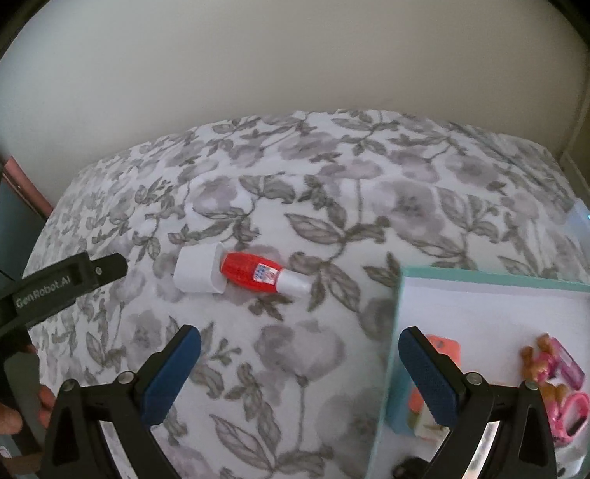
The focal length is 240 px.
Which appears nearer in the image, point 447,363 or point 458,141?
point 447,363

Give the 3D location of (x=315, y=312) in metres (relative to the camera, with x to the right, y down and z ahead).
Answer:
(0.015, 0.056, 0.178)

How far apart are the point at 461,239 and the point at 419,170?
0.312ft

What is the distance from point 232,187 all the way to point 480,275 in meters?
0.252

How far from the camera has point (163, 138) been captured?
0.423 m

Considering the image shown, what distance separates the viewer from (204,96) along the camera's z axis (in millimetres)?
381

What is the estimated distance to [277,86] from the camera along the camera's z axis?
352 mm

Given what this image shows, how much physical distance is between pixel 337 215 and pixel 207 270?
0.127 m

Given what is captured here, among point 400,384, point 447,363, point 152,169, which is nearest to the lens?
point 447,363

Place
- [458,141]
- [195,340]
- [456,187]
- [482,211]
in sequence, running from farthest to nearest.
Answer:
1. [458,141]
2. [456,187]
3. [482,211]
4. [195,340]

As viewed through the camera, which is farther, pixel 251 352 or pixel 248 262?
pixel 248 262

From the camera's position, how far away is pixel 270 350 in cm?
16.7

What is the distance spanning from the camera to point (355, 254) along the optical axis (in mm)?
197

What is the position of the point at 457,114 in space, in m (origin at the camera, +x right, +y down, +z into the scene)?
(0.281, -0.226, 0.305)

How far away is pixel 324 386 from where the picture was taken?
0.146 meters

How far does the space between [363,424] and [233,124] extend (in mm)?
438

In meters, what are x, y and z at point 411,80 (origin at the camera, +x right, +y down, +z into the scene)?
(0.184, -0.262, 0.292)

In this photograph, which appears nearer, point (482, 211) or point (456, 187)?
point (482, 211)

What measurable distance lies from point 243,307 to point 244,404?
0.081 metres

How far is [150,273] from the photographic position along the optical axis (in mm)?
231

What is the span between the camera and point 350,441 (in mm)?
118

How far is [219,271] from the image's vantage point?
0.196m

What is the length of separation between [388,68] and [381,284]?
1.106 ft
